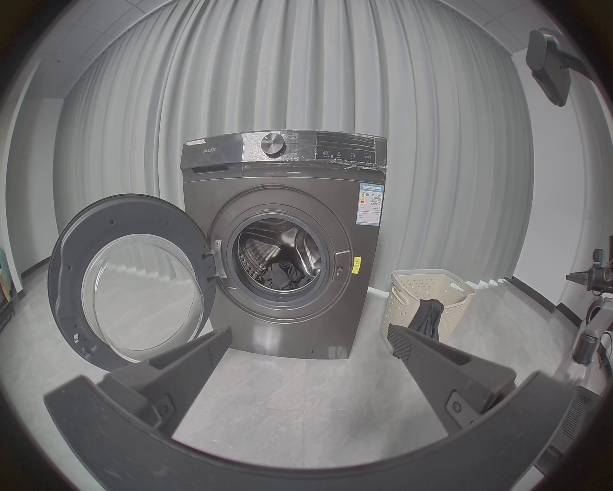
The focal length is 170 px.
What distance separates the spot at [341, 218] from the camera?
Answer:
Roughly 0.437 m.
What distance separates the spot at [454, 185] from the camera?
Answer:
Roughly 0.861 m.
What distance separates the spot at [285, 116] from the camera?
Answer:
Roughly 0.825 m.
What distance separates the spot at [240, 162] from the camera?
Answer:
Roughly 0.393 m.
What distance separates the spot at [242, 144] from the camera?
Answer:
Roughly 0.382 m.
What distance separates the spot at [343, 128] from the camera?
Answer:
Roughly 0.781 m.
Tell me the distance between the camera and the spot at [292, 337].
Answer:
About 0.588 m.
